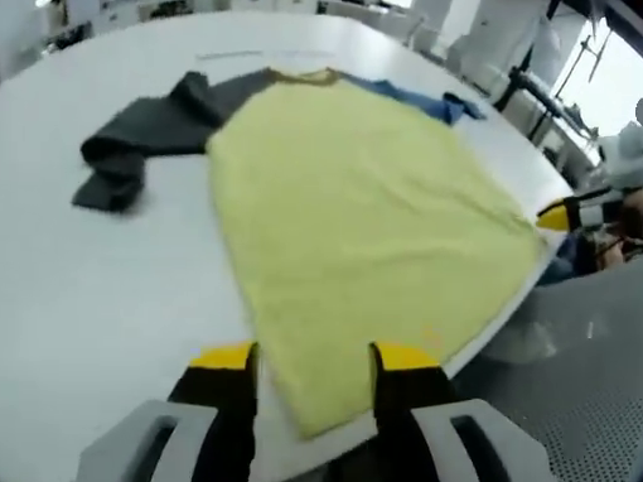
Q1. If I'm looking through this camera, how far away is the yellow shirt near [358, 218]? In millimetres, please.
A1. 226mm

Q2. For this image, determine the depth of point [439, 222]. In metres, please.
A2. 0.245m

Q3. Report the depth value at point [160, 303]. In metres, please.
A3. 0.152m

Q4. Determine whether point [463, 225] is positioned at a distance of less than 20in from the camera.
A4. Yes

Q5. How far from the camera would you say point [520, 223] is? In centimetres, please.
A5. 28.0cm

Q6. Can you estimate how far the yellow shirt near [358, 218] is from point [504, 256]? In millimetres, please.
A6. 172mm

